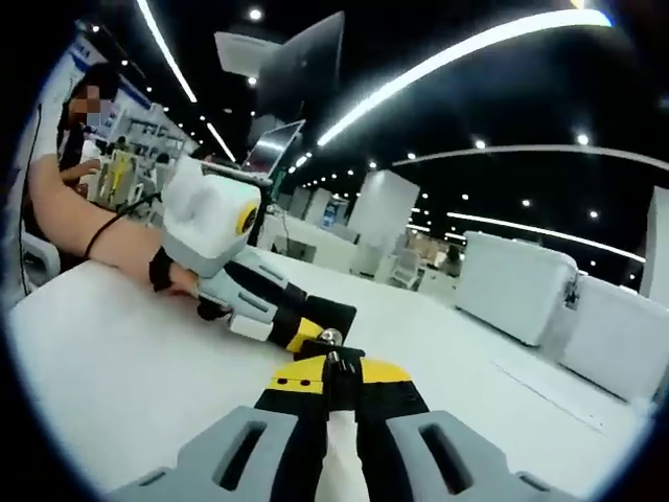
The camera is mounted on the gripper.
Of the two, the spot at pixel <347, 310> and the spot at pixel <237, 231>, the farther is the spot at pixel <347, 310>.
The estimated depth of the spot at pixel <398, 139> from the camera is 361.3 cm.
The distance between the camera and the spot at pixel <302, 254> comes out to 217.2 cm.
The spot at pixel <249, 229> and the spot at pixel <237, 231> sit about 1.9 cm from each other.
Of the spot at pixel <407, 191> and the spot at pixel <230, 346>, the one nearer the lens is the spot at pixel <230, 346>.
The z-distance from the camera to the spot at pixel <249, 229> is 17.0 cm.
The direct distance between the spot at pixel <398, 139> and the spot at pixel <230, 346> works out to 421.7 cm.
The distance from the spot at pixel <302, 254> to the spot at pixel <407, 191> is 356.4 cm.
